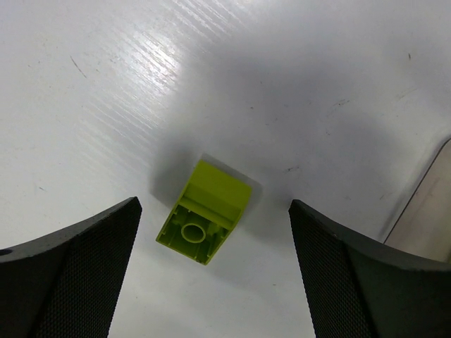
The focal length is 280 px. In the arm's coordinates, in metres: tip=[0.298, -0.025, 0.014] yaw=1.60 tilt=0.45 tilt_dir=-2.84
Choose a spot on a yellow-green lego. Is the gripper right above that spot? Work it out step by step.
Yellow-green lego: at (208, 208)
Where the gripper would land: (213, 203)
Error right in the picture ≈ -0.001 m
Error up in the picture ≈ 0.003 m
Picture right, in the arm's axes = (cos(yaw), sin(yaw)) = (cos(1.60), sin(1.60)) = (-0.029, 1.000)
Picture up, in the arm's axes = (-sin(yaw), cos(yaw)) = (-1.000, -0.029)
Move = error right × picture right + error up × picture up = -0.001 × (-0.029, 1.000) + 0.003 × (-1.000, -0.029) = (-0.003, -0.001) m
Goal = tip + move = (0.298, -0.025) + (-0.003, -0.001) = (0.295, -0.026) m
Length of the move = √((-0.003)² + (-0.001)²) = 0.003 m
Lined up (within 0.02 m)? 0.003 < 0.02, so yes
